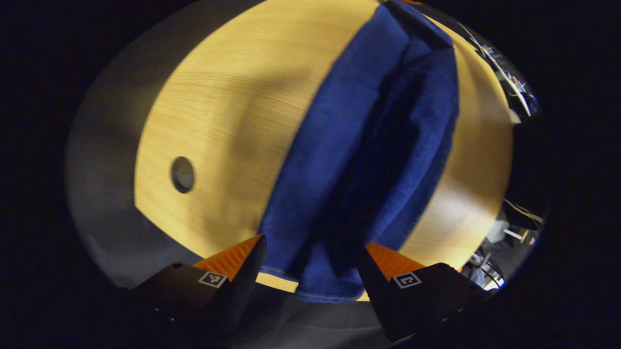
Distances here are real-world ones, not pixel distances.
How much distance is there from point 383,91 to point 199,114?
20.7 centimetres

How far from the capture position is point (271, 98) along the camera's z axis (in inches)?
5.86

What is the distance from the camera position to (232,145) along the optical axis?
0.523ft

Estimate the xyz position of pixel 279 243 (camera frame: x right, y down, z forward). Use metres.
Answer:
(-0.034, 0.084, 0.162)

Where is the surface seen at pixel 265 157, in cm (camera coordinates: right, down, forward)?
(-4.5, -1.9, 16.0)

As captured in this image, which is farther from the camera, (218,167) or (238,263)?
(218,167)

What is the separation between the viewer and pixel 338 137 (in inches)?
5.68

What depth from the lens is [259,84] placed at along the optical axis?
14.6cm

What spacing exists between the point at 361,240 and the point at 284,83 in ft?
0.63

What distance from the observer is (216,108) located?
15.2 centimetres

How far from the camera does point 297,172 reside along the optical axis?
15.1cm

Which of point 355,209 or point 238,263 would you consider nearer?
point 238,263

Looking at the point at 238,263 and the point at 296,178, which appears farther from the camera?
the point at 296,178

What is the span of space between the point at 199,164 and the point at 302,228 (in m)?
0.15

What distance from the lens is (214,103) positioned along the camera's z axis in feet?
0.49

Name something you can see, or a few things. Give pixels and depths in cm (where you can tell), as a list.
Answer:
- cuffs (322, 288)
- light wooden table (222, 115): 15.4 cm

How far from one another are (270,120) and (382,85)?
12.0cm

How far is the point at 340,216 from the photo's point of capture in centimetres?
14.7
